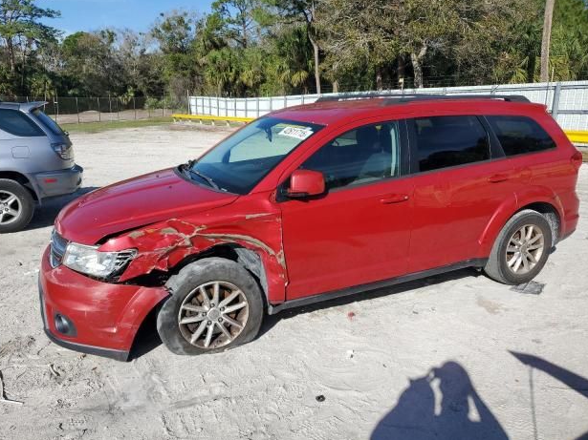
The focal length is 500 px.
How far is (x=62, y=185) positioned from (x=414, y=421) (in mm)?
5847

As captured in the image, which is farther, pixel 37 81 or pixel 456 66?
pixel 37 81

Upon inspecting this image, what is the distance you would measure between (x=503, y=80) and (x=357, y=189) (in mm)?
24869

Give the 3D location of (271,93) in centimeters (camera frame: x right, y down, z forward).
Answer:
(-168, -931, 3668)

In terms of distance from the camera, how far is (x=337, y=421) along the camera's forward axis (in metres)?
2.88

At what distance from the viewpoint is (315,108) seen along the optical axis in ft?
14.7

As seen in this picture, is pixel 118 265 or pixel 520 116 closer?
pixel 118 265

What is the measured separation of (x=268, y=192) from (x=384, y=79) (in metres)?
28.9

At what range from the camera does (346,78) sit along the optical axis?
3324 cm

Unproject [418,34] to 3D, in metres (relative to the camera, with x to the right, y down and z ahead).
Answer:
(5.55, -8.28, 22.40)

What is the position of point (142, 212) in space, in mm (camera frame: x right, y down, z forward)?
(-1040, -53, 3437)

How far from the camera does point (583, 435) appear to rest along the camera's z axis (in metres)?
2.73

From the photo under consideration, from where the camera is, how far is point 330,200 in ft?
12.0

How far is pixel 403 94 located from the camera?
15.0 ft

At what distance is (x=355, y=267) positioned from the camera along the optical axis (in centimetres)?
386

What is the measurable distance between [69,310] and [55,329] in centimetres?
25

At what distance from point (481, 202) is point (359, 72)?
2881 centimetres

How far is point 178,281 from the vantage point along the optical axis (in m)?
3.36

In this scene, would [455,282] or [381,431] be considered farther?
[455,282]

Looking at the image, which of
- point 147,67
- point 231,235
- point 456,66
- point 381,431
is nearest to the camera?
point 381,431

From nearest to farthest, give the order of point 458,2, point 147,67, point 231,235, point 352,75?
point 231,235, point 458,2, point 352,75, point 147,67

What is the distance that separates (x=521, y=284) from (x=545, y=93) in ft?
45.8

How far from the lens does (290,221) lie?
354 centimetres
